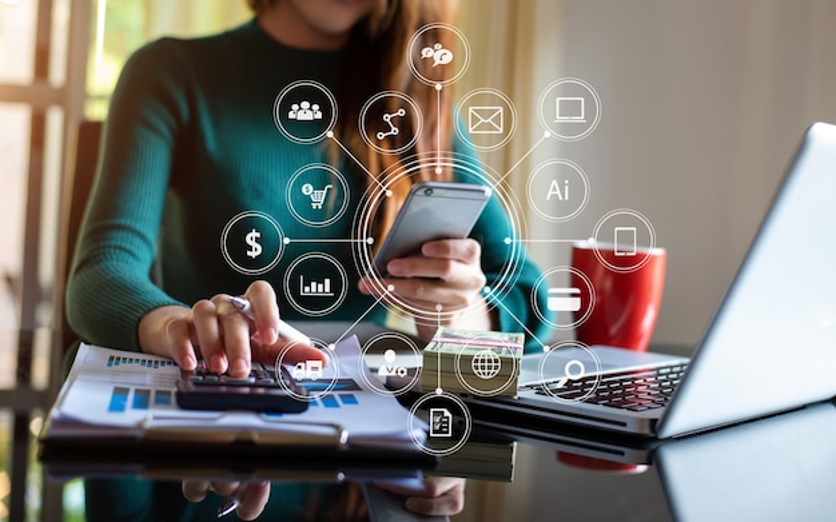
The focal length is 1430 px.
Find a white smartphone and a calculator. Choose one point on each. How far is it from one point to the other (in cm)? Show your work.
White smartphone: pixel (432, 218), depth ≈ 123.0 cm
Calculator: pixel (241, 391), depth ≈ 109.8 cm
Gap in the image plane ≈ 20.2 cm
Depth gap = 123.0 - 109.8 = 13.2 cm
Distance = √(gap in the image plane² + depth gap²) = √(20.2² + 13.2²) = 24.1 cm
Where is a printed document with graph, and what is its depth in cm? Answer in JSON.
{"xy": [156, 409], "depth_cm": 107.7}
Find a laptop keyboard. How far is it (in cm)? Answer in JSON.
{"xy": [622, 389], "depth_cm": 124.9}
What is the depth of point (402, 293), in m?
1.310
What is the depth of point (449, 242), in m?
1.277
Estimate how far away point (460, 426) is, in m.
1.154
